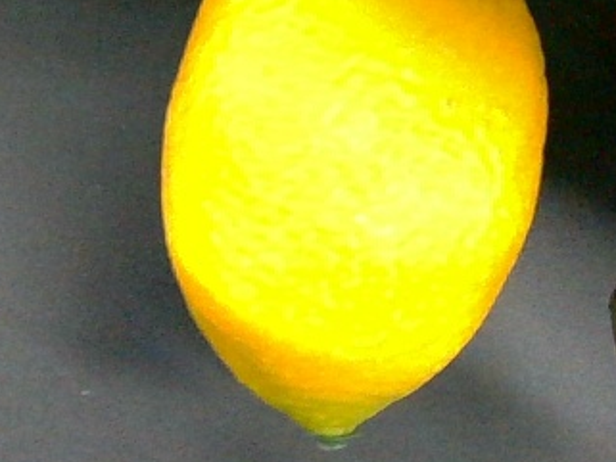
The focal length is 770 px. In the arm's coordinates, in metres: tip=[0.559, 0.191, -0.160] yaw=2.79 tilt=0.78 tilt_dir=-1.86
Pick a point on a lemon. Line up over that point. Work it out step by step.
Lemon: pixel (357, 160)
Going straight down, the gripper lands at: (291, 302)
Gap right in the image ≈ 0.009 m
Gap up in the image ≈ 0.018 m
Image right, in the arm's axes = (cos(yaw), sin(yaw)) = (cos(2.79), sin(2.79)) = (-0.939, 0.344)
Image up, in the arm's axes = (-sin(yaw), cos(yaw)) = (-0.344, -0.939)
Move = gap right * image right + gap up * image up = 0.009 * (-0.939, 0.344) + 0.018 * (-0.344, -0.939) = (-0.015, -0.014) m
Target = tip + move = (0.559, 0.191) + (-0.015, -0.014) = (0.544, 0.177) m
Distance to move = sqrt((-0.015)^2 + (-0.014)^2) = 0.021 m
Already lined up (within 0.02 m)? 0.021 >= 0.02, so no
